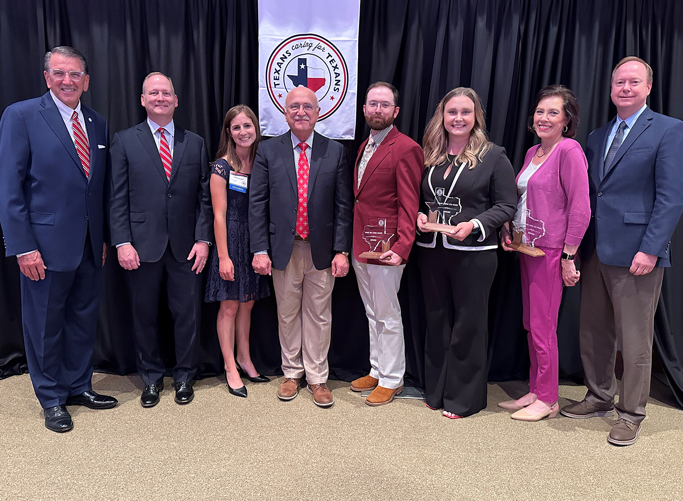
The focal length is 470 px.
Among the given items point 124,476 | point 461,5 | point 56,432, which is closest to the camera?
point 124,476

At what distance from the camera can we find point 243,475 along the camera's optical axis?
2.20 m

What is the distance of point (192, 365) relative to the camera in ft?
9.99

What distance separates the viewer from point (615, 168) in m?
2.59

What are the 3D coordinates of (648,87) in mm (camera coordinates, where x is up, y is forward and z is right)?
(888, 2564, 1674)

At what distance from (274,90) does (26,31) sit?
1711 mm

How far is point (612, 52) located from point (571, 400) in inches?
91.5

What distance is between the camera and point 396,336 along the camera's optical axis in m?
2.95

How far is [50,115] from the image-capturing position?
8.30 feet

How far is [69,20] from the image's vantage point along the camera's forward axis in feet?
10.4

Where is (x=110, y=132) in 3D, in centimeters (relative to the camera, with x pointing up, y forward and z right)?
(82, 328, -161)

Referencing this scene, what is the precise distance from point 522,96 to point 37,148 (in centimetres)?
295

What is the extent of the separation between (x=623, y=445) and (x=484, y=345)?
873 mm

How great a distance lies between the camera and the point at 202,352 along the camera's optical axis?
337 cm

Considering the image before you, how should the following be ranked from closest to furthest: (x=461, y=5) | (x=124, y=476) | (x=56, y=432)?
1. (x=124, y=476)
2. (x=56, y=432)
3. (x=461, y=5)

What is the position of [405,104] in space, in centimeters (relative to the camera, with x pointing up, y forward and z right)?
(99, 318, 43)

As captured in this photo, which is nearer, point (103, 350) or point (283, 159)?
point (283, 159)

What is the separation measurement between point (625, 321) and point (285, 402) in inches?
80.2

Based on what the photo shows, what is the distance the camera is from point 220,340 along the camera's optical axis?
10.2 ft

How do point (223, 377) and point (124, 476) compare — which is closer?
point (124, 476)

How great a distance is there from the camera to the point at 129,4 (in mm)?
3150

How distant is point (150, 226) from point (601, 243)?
8.47 ft

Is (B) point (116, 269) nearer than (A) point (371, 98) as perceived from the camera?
No
